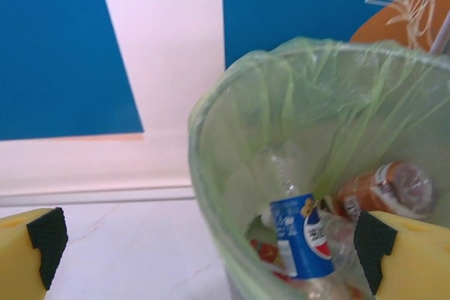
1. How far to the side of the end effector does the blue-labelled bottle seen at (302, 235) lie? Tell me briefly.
Roughly 0.093 metres to the right.
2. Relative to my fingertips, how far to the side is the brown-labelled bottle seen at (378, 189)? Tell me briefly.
Should be 0.178 metres to the right.
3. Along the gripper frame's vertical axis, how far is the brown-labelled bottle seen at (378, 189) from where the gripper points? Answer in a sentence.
In gripper coordinates, the vertical correction needed to align with the brown-labelled bottle seen at (378, 189) is 0.134 metres down.
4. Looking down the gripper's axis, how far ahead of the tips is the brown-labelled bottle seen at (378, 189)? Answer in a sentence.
The brown-labelled bottle seen at (378, 189) is 0.176 metres ahead.
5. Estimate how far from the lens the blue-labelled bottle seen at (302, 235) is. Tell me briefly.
Roughly 0.295 metres.
